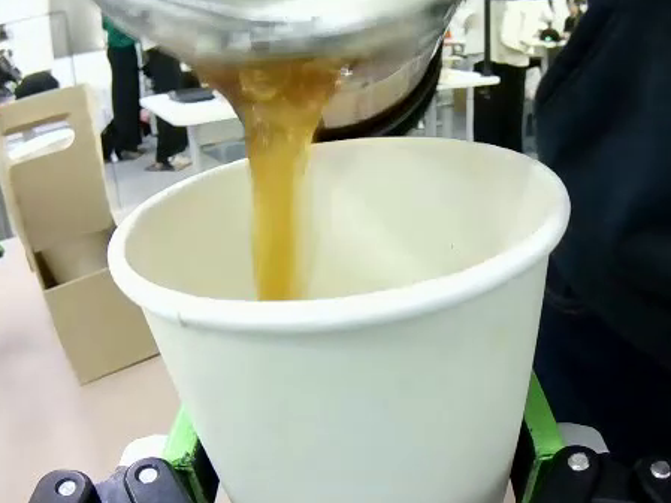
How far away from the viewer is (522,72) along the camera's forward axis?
114.89 inches

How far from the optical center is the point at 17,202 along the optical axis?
396 millimetres

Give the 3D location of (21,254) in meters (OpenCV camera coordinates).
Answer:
(-0.430, 0.006, 0.666)

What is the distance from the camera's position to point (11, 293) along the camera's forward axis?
565 mm

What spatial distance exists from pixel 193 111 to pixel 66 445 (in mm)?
1320

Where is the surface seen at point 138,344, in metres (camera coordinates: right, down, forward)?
(-0.165, 0.078, 0.433)

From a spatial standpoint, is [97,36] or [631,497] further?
[97,36]

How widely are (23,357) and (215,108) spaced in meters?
1.205

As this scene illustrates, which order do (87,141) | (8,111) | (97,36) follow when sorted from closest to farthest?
1. (8,111)
2. (87,141)
3. (97,36)

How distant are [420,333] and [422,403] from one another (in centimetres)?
1.3

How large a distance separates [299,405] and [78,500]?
0.165ft

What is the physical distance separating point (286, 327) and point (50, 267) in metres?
0.494

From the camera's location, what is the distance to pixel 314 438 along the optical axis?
79 millimetres

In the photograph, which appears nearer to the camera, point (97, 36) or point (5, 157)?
point (5, 157)

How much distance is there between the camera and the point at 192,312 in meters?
0.072

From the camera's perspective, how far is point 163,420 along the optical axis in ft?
1.226

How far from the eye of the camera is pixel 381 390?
0.074 metres

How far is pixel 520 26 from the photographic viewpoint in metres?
2.794

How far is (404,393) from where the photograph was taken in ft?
0.245

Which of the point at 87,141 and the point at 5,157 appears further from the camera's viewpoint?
the point at 87,141

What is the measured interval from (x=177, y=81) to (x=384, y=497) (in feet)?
13.788

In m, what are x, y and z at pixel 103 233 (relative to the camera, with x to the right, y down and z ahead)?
(-0.222, -0.017, 0.493)

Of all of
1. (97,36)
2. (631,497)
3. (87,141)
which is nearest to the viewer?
(631,497)
